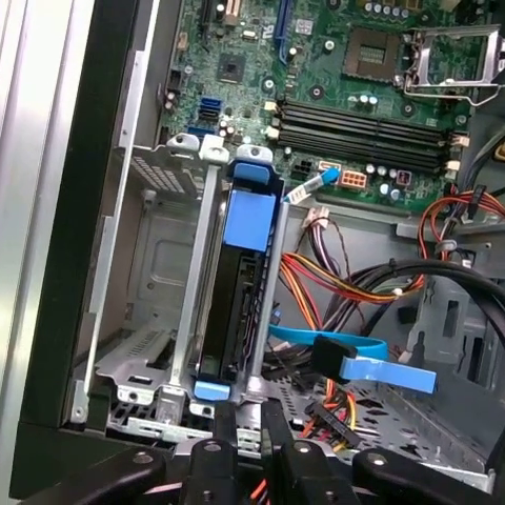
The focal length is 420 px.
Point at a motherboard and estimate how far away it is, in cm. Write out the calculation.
Pixel: (299, 78)
Endpoints: (173, 65), (470, 110)
Size in the image = √((470 - 173)² + (110 - 65)²) = 300 px
Physical size ≈ 24.3 cm
Distance from the camera = focal length × physical size / size in the image = 420 × 24.3 / 300 = 34.0 cm
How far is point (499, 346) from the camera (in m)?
0.315
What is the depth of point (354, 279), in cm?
30.3
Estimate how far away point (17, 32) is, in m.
0.357
